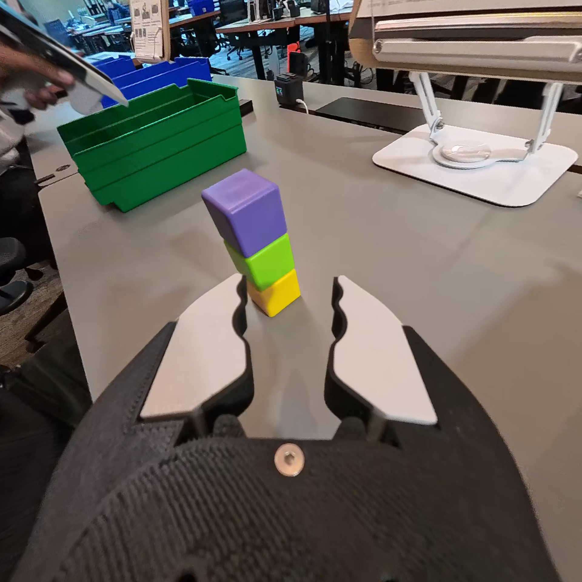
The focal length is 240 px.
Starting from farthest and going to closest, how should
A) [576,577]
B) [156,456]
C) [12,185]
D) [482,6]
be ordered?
[12,185], [482,6], [576,577], [156,456]

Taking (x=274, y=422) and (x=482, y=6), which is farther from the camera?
(x=482, y=6)

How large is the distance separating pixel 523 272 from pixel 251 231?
0.261 meters

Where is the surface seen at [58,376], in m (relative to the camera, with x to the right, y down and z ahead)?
(-0.290, 0.107, 0.304)

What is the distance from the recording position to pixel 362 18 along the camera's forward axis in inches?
11.39

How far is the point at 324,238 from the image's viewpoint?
30.9 centimetres

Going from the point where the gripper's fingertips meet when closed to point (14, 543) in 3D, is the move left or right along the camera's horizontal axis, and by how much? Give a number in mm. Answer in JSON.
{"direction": "left", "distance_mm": 191}

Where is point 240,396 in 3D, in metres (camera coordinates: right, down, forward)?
(-0.015, 0.031, 0.072)

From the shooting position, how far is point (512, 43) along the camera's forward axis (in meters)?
0.203

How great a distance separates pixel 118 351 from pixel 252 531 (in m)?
0.272

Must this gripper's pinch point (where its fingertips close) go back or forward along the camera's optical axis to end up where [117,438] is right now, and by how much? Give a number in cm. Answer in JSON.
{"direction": "back", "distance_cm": 8.9}

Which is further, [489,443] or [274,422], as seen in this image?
[274,422]

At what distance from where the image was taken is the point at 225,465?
0.049 m

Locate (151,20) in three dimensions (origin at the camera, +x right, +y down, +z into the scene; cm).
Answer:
(-49.2, -95.5, 86.2)

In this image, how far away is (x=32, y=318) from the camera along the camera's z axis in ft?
4.318

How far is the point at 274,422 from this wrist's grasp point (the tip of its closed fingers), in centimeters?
11.8

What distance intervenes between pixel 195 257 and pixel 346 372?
0.297m

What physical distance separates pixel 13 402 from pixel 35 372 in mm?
81

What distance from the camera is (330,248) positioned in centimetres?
29.7

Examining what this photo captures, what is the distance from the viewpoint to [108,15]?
13.533ft

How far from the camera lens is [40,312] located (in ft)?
4.379

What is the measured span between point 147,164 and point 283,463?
0.483 metres

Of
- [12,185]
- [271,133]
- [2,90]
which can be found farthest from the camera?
[12,185]

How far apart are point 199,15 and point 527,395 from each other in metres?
4.791

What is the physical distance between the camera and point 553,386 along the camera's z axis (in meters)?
0.176

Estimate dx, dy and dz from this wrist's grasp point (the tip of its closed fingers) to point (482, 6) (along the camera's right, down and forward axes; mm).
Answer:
(168, -241, 68)
